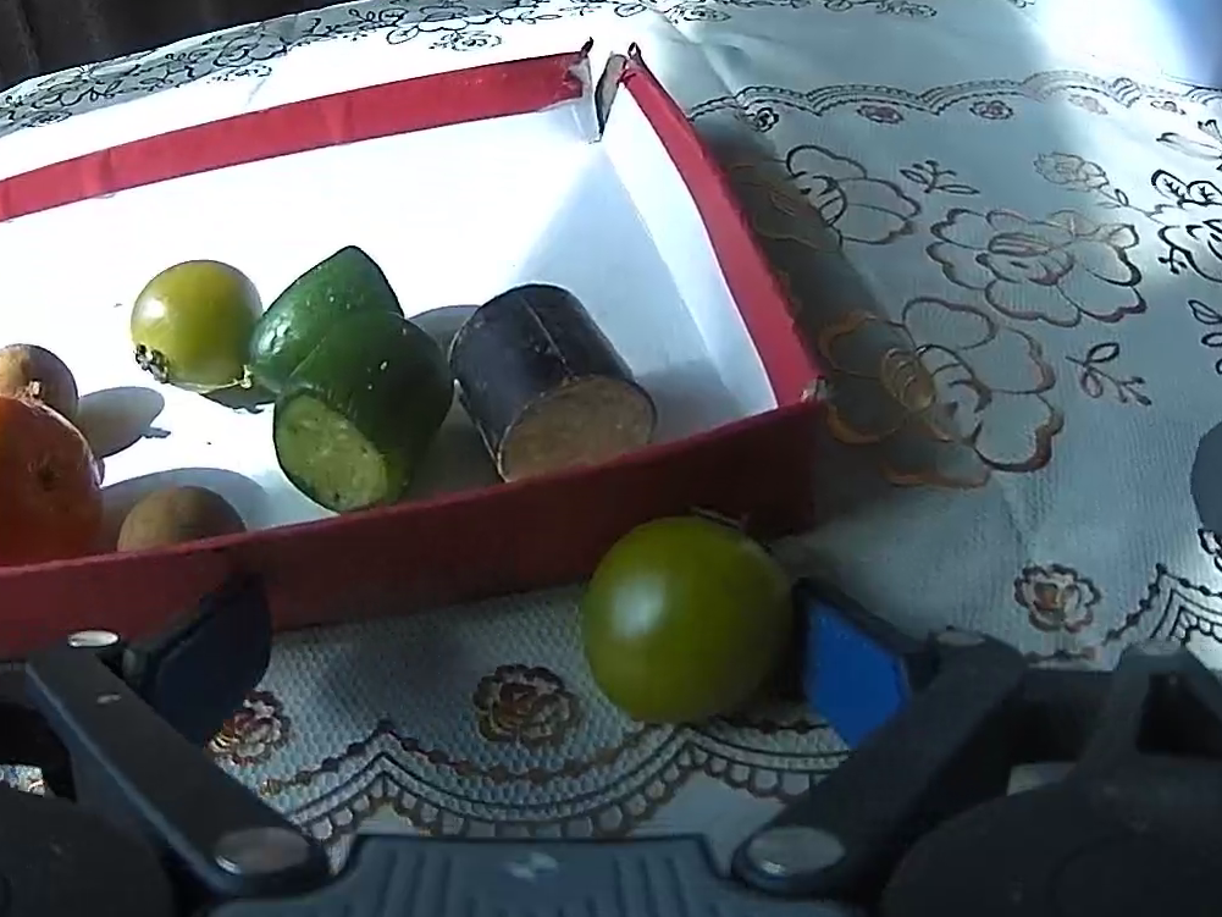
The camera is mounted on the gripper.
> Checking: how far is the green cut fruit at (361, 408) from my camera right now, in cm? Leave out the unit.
18.2
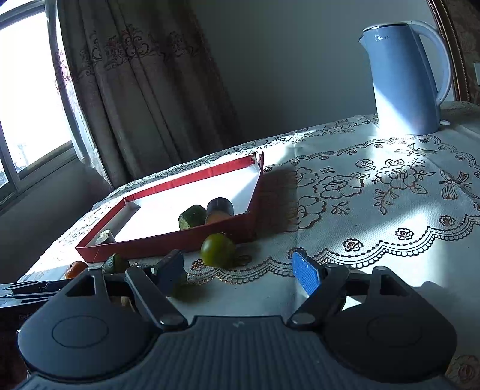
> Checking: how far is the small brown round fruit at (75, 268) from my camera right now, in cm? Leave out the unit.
25.1
